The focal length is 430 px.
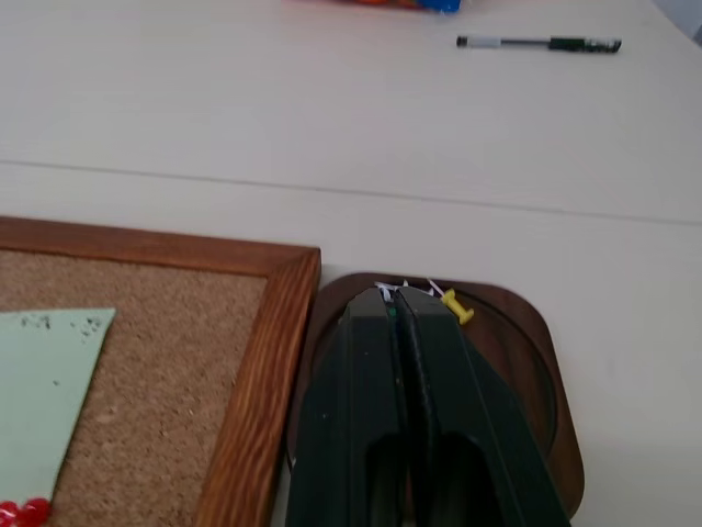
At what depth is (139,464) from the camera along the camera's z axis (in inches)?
4.96

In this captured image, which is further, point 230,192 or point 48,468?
point 230,192

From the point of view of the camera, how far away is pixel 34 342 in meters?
0.152

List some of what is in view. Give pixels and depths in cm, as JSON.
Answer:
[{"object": "tray", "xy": [543, 362], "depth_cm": 15.3}]

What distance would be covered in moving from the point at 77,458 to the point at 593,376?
0.177 meters

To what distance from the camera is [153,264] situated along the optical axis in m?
0.179

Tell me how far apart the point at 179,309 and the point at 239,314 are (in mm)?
24

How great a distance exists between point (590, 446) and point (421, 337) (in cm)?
10.8

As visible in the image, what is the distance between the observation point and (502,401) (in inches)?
2.48

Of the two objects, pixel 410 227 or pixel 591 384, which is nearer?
pixel 591 384

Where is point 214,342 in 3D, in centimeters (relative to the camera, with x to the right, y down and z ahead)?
(-4.7, 2.9, 15.5)

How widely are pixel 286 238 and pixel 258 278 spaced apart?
38 mm

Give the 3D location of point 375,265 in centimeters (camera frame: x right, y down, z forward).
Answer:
(1.4, 0.1, 19.9)

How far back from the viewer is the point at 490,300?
0.558 feet

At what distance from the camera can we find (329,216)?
22.2 centimetres

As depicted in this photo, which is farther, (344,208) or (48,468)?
(344,208)

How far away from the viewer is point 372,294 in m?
0.089

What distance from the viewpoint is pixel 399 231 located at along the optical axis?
215 mm
